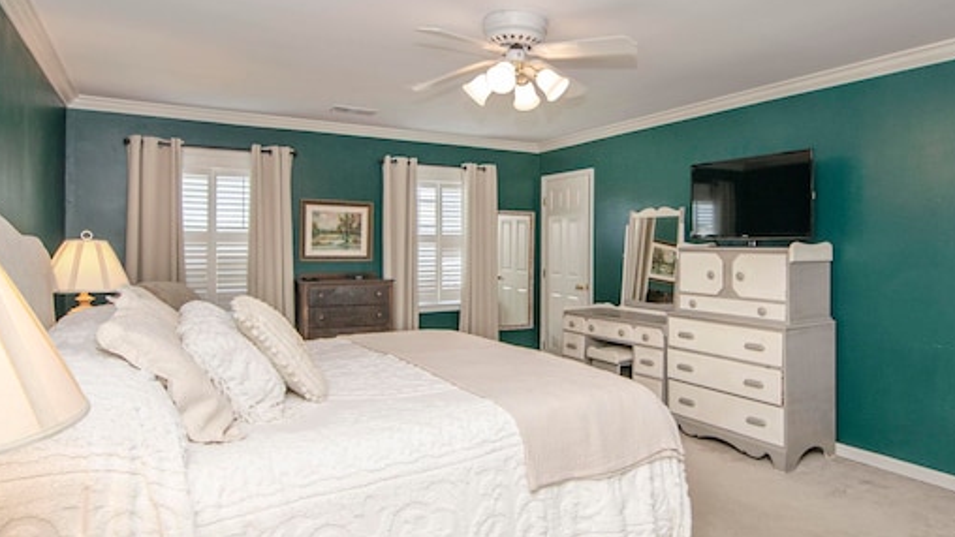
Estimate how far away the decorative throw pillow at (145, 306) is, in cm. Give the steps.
Edge pixels: (113, 302), (178, 312)
True span ~ 25.7 cm
Span in the image = sqrt((178 - 113)**2 + (312 - 302)**2) = 66 px
Focal length ~ 620 px
Distance = focal length * true span / span in the image = 620 * 25.7 / 66 = 241.4 cm
